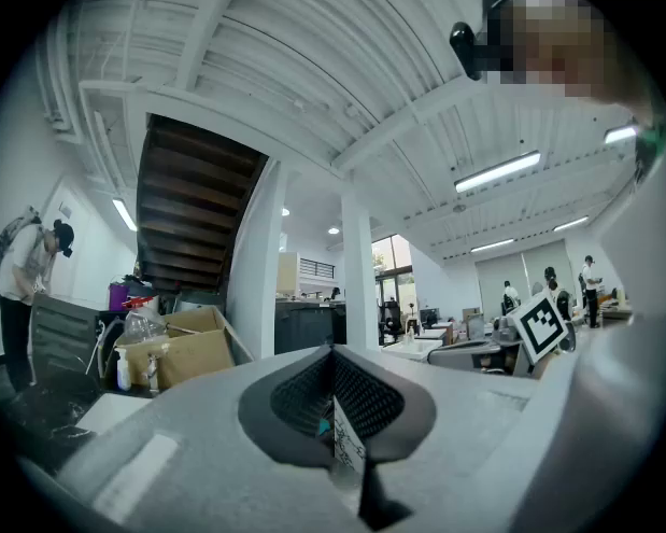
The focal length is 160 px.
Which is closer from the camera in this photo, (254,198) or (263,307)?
(263,307)

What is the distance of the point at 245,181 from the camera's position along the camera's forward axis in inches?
62.62

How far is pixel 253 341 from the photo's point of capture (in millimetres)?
1128

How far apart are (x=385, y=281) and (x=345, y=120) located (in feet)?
18.605

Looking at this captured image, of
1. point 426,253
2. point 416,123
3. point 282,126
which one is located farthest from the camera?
point 426,253

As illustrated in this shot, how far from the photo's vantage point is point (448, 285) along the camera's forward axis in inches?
192.12

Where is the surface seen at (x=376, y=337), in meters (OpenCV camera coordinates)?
(0.417, 0.693, 1.477)

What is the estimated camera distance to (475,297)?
426.2 cm

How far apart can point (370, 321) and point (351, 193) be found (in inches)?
57.77

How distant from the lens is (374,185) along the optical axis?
2.142 meters

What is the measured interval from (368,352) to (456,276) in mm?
6287

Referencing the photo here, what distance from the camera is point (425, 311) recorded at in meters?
4.794

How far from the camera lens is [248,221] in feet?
6.669

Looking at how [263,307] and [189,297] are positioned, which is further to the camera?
[189,297]

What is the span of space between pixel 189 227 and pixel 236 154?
1.091 metres

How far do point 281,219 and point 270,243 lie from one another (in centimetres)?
25.4

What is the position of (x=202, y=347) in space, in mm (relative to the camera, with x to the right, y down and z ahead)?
(-599, 373, 586)

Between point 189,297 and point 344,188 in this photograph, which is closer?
point 189,297

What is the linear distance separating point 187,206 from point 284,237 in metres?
5.457

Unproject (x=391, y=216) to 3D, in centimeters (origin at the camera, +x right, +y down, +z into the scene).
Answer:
(100.2, -85.7, 264.5)

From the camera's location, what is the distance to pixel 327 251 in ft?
25.158

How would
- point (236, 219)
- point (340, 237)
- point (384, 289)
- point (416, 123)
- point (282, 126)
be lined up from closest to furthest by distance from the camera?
point (416, 123)
point (282, 126)
point (236, 219)
point (384, 289)
point (340, 237)

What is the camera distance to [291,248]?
21.815 feet
